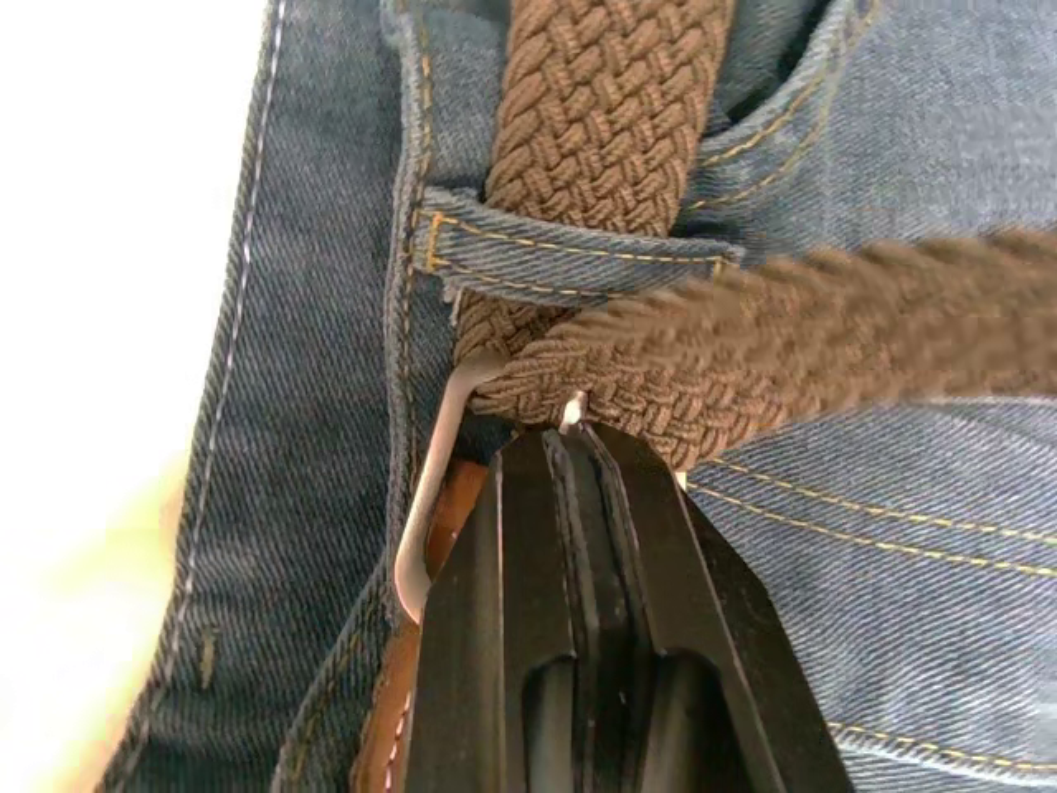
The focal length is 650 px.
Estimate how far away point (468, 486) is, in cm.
9.7
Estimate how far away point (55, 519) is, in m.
0.10
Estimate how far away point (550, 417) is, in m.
0.09
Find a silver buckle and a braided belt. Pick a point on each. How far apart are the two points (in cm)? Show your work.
Silver buckle: at (431, 478), depth ≈ 9.3 cm
Braided belt: at (610, 98), depth ≈ 9.1 cm
Offset across the image ≈ 5.9 cm
Depth offset = 9.3 − 9.1 = 0.2 cm
Total distance = √(offset across the image² + depth offset²) = √(5.9² + 0.2²) = 5.9 cm
